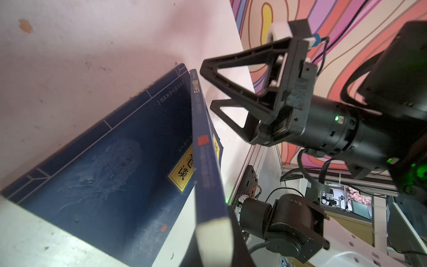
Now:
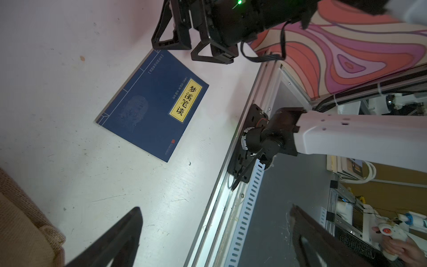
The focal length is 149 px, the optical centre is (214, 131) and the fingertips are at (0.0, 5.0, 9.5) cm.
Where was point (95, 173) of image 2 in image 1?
out of view
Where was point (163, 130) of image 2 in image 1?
[152, 206]
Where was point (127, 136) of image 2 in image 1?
[76, 225]
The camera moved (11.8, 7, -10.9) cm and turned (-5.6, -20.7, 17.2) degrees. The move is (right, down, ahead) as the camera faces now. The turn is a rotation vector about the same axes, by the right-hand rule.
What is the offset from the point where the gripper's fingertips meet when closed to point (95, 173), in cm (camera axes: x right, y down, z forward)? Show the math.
In image 1: out of view, so can't triangulate
Depth ≈ 23.7 cm
Right of the camera ≈ -18.9 cm
Down from the camera ≈ 6.3 cm
From the fingertips = (right, down, depth) − fingertips = (-18.9, 6.3, 23.7) − (0.0, 5.0, 9.5) = (-18.9, 1.3, 14.2) cm
Between the fingers? no
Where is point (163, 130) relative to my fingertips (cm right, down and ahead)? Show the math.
In image 1: (152, 206)
Lens distortion: small
With the camera's turn undone = (152, 206) rotated by (5.6, 20.7, -17.2) degrees = (230, 191)
Shift in x = 230 − 163 = 67 px
Pixels from centre = 230 − 214 = 16 px
Depth = (focal length × move right − pixels from centre × move ahead) ÷ shift = (149 × 11.8 − 16 × (-10.9)) ÷ 67 = (1758.2 − (-174.4)) ÷ 67 = 1932.6 ÷ 67 = 28.8 cm
Right of the camera ≈ -9.7 cm
Down from the camera ≈ -0.1 cm
From the fingertips = (right, down, depth) − fingertips = (-9.7, -0.1, 28.8) − (0.0, 5.0, 9.5) = (-9.7, -5.1, 19.3) cm
Between the fingers? no
